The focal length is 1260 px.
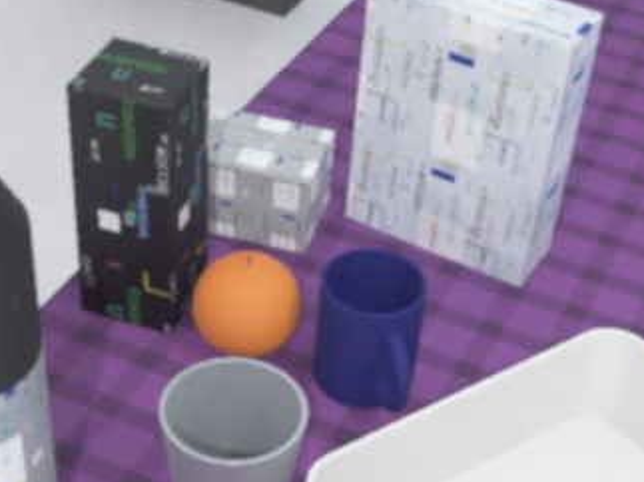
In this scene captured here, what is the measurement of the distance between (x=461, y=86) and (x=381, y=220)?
0.488ft

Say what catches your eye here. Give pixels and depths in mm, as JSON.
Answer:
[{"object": "box", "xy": [140, 182], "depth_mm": 823}, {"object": "cup", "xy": [232, 427], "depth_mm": 761}]

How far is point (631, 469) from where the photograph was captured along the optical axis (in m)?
0.824

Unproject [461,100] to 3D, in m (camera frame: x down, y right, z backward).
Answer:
(-0.100, 0.100, -0.907)

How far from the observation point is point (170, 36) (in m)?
2.712

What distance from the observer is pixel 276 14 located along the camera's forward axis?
281.3 cm

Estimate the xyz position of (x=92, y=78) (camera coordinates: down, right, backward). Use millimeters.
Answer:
(-103, -146, -803)

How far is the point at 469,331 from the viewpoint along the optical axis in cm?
92.4

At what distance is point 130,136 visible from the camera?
0.803m

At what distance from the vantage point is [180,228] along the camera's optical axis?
861 millimetres

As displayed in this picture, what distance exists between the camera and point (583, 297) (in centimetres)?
96.4

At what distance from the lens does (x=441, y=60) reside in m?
0.898

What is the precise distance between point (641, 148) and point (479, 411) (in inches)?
17.54
